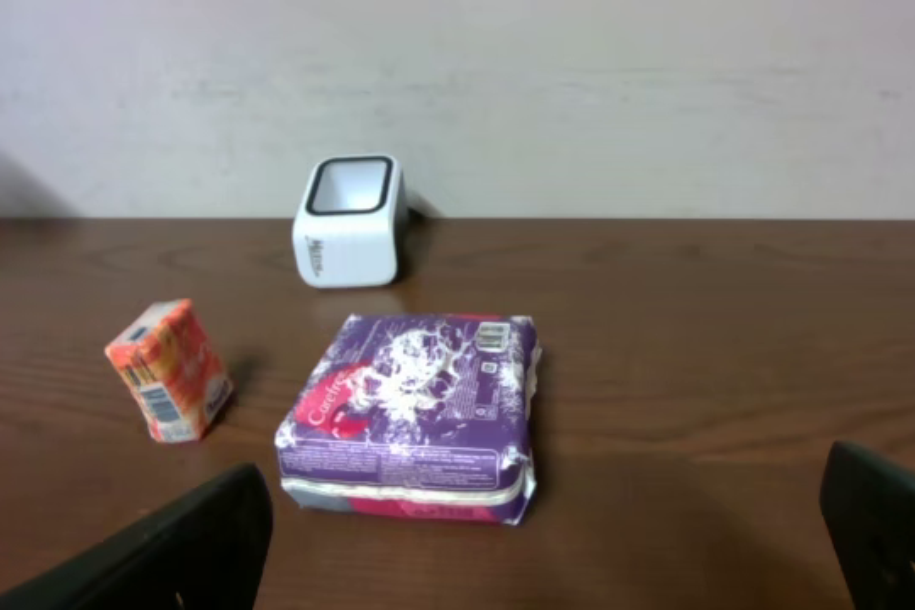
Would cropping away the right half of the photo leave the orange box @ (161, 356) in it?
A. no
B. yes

B.

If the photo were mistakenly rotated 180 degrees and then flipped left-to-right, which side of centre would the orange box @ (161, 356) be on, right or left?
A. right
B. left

B.

